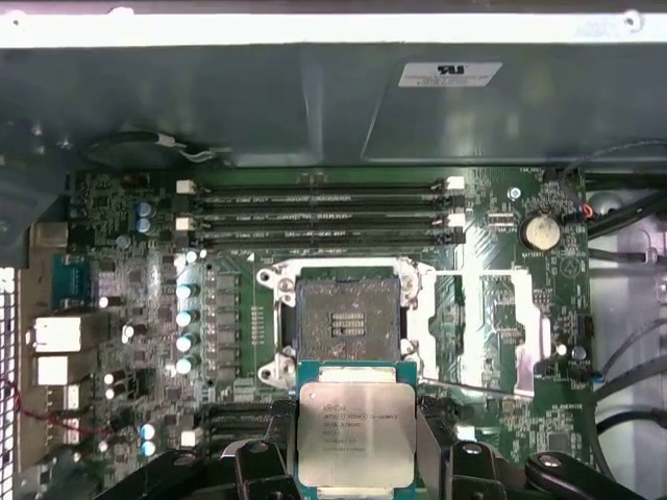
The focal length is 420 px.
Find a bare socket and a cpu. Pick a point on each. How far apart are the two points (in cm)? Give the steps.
Bare socket: at (348, 318), depth ~ 23.6 cm
Cpu: at (355, 435), depth ~ 15.0 cm
Gap across the image ~ 3.0 cm
Depth gap = 23.6 - 15.0 = 8.6 cm
Distance = sqrt(gap across the image**2 + depth gap**2) = sqrt(3.0**2 + 8.6**2) = 9.1 cm
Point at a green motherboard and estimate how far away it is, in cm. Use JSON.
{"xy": [125, 302], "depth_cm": 23.6}
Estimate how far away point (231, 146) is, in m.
0.207
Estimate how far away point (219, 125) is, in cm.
17.7
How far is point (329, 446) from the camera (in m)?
0.151
